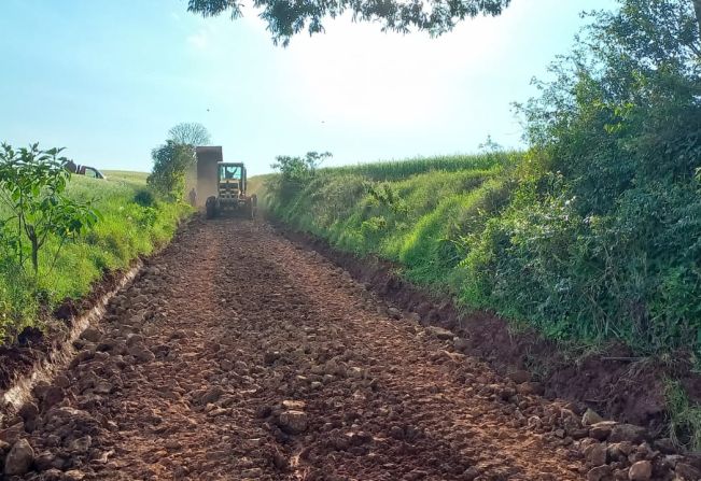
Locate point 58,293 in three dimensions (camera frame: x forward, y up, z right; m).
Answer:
(6.82, -0.63, -3.50)

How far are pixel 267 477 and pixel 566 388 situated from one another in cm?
270

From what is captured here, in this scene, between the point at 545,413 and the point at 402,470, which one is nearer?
the point at 402,470

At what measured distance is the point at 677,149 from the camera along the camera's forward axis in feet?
19.0

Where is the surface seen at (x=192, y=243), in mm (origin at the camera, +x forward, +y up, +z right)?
(15195, -86, -4227)

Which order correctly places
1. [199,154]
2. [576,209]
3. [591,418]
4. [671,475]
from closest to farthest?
1. [671,475]
2. [591,418]
3. [576,209]
4. [199,154]

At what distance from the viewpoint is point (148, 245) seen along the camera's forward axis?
12.9 m

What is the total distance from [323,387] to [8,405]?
2502 millimetres

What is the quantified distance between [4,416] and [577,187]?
6.21 meters

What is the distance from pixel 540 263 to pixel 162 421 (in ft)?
12.8

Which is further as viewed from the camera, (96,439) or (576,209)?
(576,209)

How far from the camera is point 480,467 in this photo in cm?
347

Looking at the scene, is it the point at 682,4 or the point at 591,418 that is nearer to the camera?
the point at 591,418

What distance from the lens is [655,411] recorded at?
13.1 feet

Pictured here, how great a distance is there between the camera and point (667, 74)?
6242 mm

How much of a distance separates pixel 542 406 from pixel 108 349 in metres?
4.37

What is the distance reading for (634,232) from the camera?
16.7ft

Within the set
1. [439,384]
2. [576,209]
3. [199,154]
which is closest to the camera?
[439,384]

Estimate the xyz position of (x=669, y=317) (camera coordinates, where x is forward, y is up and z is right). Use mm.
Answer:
(4410, -601, 2470)

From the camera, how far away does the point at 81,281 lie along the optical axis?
7.69 metres

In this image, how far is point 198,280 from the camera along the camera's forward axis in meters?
9.75

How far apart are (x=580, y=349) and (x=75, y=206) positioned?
17.9 feet

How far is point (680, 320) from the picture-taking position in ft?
14.4
